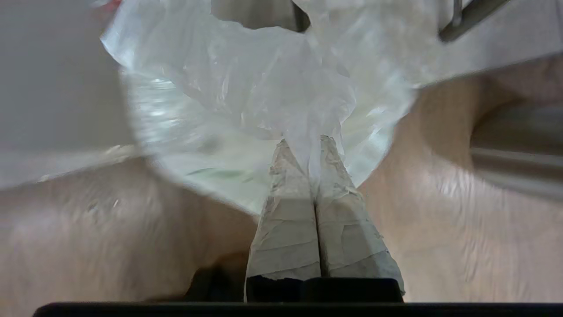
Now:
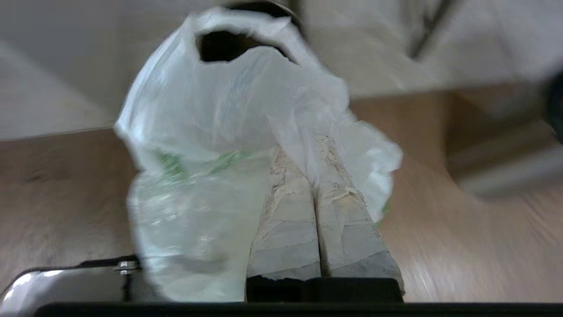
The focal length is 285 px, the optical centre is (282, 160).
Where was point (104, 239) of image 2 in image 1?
[167, 252]
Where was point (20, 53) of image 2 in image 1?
[33, 86]
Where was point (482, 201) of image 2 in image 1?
[507, 189]
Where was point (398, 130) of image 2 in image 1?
[424, 126]
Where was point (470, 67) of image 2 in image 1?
[510, 38]
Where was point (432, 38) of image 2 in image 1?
[466, 26]
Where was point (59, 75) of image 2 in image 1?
[77, 105]
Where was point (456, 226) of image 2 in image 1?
[478, 215]
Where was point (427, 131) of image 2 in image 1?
[454, 123]
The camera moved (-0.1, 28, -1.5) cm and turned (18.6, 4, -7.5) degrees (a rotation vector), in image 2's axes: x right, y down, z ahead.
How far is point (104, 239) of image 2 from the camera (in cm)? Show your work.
In image 1: (167, 252)
Lens distortion: small
With the camera's turn undone = (167, 252) rotated by (-18.6, -4, 7.5) degrees = (100, 354)
Shift in y = 354 − 239 = 115 px
Pixels from centre = 354 − 160 = 194 px
Depth = (focal length × move down − pixels from centre × move ahead) ÷ shift = (285 × 28 − 194 × (-1.5)) ÷ 115 = (7980 − (-291)) ÷ 115 = 8271 ÷ 115 = 71.9 cm
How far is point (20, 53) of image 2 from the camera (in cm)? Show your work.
In image 1: (33, 86)
Lens distortion: small
With the camera's turn undone = (33, 86) rotated by (-18.6, -4, 7.5) degrees = (16, 145)
Shift in y = 145 − 53 = 92 px
Pixels from centre = 145 − 160 = -15 px
Depth = (focal length × move down − pixels from centre × move ahead) ÷ shift = (285 × 28 − (-15) × (-1.5)) ÷ 92 = (7980 − 22.5) ÷ 92 = 7957.5 ÷ 92 = 86.5 cm
